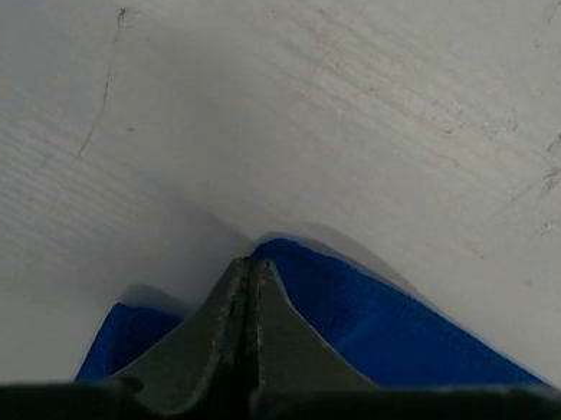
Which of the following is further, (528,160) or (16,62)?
(528,160)

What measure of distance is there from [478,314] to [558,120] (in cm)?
6.1

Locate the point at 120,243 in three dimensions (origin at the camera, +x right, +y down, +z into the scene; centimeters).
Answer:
(-4.2, 0.9, 14.9)

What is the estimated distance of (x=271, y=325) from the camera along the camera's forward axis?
0.098m

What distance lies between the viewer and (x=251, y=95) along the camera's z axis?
140 millimetres

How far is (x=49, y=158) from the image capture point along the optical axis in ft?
0.459

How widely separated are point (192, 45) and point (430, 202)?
0.252 ft

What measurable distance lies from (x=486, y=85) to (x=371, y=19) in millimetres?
36

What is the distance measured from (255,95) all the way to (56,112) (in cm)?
4.9

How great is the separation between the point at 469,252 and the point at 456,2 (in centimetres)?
7.0

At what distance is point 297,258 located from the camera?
155 millimetres

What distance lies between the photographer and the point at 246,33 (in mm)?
135

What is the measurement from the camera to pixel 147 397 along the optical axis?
0.221 feet

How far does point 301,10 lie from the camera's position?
0.443 ft

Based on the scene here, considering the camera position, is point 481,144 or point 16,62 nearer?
point 16,62

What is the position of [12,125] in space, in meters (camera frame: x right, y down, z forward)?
(-0.066, -0.021, 0.136)

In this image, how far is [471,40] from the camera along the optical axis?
0.142m

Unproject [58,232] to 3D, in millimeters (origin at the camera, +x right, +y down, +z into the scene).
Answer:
(-58, 6, 146)

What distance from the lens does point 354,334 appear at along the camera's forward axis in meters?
0.163

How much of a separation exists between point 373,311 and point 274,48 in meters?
0.078
